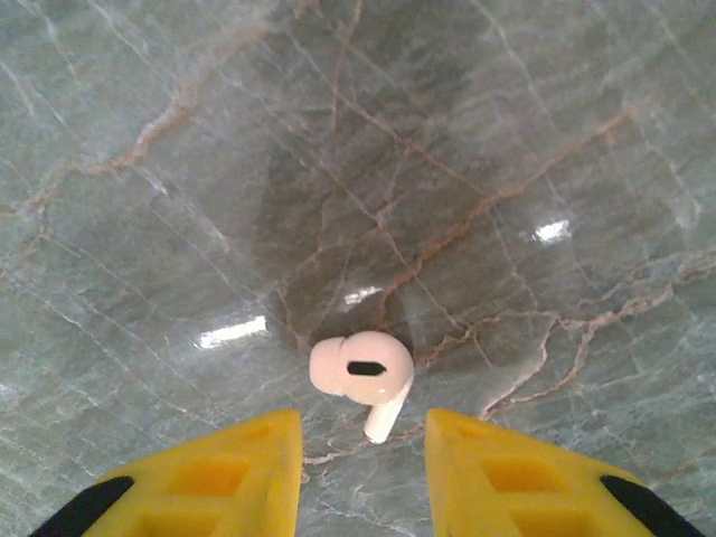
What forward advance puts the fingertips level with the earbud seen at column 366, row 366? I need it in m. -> about 0.006 m
